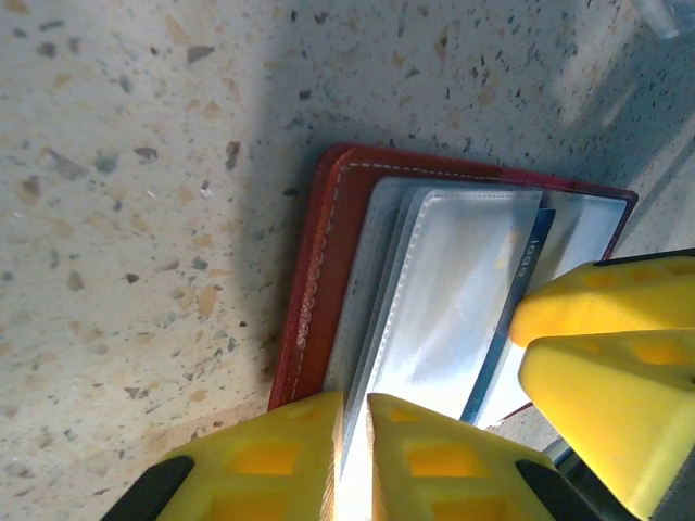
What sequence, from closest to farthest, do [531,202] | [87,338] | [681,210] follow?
[87,338], [531,202], [681,210]

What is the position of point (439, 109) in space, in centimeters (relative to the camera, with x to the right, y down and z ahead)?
(1.9, -3.1, 8.8)

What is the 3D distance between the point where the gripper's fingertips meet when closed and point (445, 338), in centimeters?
3.3

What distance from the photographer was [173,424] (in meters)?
0.077

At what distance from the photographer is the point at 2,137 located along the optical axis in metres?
0.046

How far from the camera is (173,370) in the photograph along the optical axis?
0.072 m

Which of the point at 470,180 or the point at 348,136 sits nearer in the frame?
the point at 348,136

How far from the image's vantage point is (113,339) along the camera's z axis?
63 mm

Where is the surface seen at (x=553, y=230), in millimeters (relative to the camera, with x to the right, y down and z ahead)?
(65, -9, 132)

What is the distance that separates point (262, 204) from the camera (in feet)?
0.230

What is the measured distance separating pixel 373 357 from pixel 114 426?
0.050 metres

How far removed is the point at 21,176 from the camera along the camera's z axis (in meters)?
0.048

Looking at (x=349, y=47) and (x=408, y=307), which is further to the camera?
(x=408, y=307)

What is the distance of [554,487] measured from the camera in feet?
0.182

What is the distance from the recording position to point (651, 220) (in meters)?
0.236

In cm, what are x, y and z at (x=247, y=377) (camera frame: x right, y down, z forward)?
(-2.0, 2.3, 8.4)

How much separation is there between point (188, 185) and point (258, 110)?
0.015m

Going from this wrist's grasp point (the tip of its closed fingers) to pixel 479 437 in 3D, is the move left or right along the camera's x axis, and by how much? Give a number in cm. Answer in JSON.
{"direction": "right", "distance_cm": 2.0}

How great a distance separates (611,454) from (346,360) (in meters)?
0.064

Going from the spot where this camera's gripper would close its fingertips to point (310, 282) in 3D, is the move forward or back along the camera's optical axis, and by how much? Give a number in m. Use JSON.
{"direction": "back", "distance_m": 0.018}

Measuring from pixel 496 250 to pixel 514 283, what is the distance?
2.2cm

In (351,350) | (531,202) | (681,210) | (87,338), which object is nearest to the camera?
(87,338)

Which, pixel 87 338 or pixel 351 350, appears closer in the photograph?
pixel 87 338

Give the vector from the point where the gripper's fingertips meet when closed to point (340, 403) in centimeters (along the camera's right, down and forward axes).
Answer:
(-0.3, -0.5, -0.7)

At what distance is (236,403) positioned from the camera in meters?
0.085

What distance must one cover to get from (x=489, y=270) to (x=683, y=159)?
0.194 meters

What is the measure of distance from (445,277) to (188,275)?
57 millimetres
